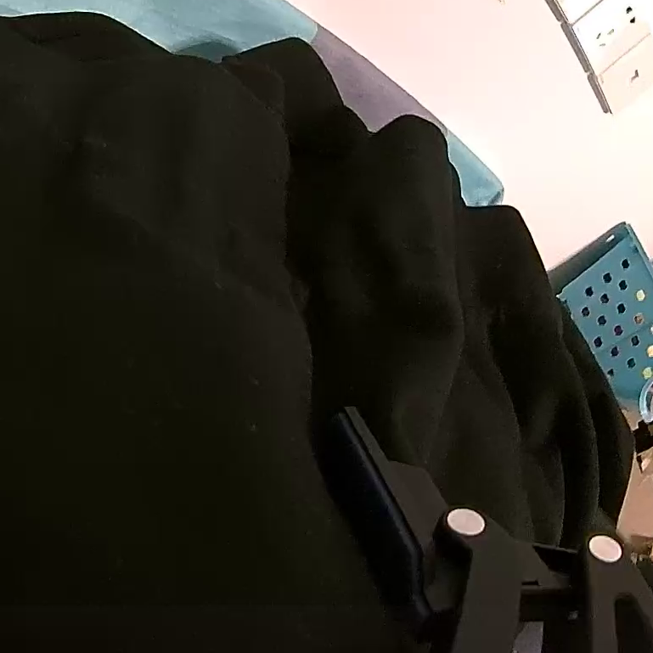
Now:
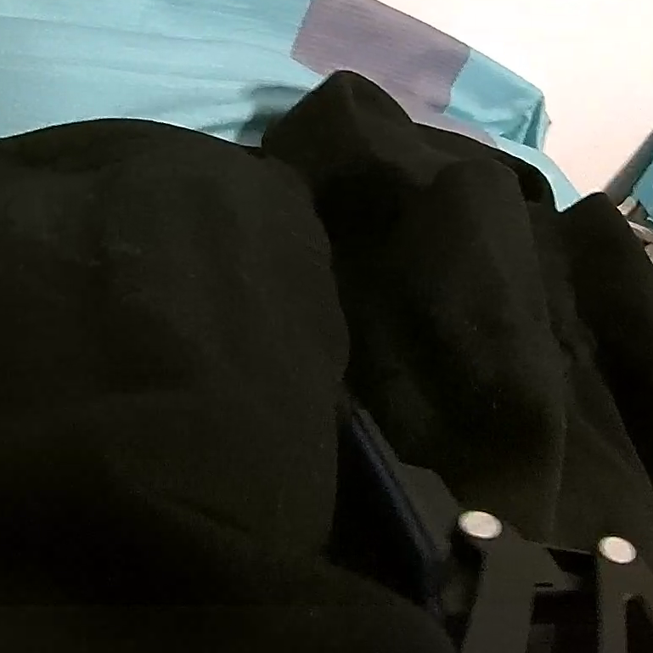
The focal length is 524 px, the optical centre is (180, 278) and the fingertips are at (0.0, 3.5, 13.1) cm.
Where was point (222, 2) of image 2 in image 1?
[215, 31]
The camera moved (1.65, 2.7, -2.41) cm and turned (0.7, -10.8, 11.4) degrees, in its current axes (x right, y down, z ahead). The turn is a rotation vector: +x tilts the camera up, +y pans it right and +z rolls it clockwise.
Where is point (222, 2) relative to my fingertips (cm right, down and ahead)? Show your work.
Same point in image 1: (215, 31)
Lens distortion: too large to triangulate
Estimated depth ~ 27.5 cm
Right of the camera ~ 2.4 cm
Down from the camera ~ -16.1 cm
From the fingertips = (right, down, depth) - fingertips = (2.4, -16.1, 27.5) - (0.0, 3.5, 13.1) = (2.4, -19.6, 14.4) cm
Between the fingers? no
